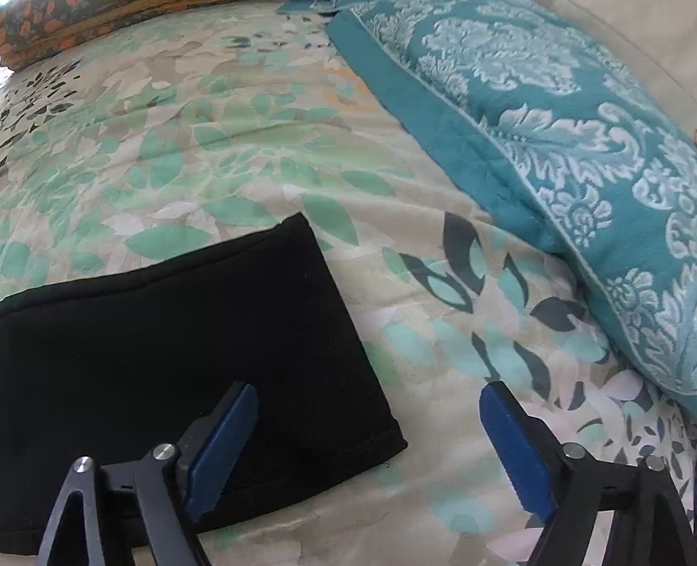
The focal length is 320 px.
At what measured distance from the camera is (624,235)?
0.436 feet

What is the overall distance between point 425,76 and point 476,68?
66mm

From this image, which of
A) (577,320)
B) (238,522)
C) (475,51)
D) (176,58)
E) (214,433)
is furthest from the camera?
(176,58)

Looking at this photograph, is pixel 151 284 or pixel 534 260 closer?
pixel 151 284

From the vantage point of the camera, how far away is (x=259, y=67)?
0.948 ft

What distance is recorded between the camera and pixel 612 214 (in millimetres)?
138

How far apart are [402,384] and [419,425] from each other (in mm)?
21

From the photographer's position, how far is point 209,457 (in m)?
0.07

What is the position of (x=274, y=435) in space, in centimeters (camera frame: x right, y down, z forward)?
(-3.1, 6.2, 11.9)

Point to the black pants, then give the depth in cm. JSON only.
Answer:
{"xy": [154, 347], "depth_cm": 12.8}

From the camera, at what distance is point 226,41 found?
326mm

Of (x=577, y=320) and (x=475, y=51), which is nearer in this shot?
(x=577, y=320)

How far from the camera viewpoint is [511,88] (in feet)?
0.65

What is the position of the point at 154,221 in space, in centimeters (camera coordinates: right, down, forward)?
(-12.2, -4.0, 17.1)

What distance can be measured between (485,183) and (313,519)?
0.804ft

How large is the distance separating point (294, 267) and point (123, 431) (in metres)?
0.12

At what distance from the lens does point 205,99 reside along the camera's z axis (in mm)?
246

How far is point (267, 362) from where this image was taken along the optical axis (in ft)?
0.44
